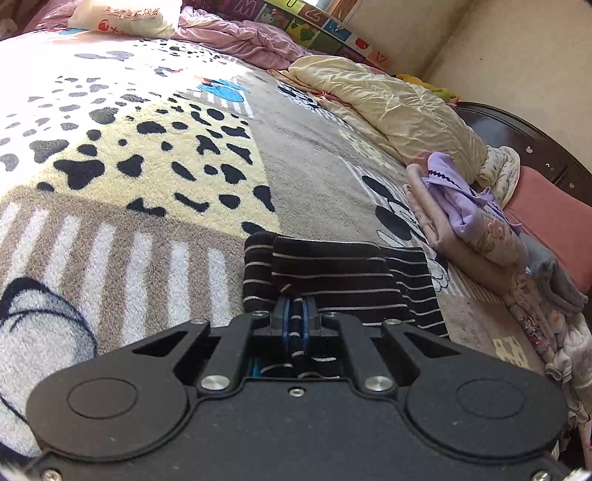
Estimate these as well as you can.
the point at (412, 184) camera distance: 499 millimetres.
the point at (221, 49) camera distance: 825 millimetres.
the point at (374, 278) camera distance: 166 millimetres.
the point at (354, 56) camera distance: 1364 millimetres.
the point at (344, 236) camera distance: 274 millimetres.
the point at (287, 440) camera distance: 44 millimetres.
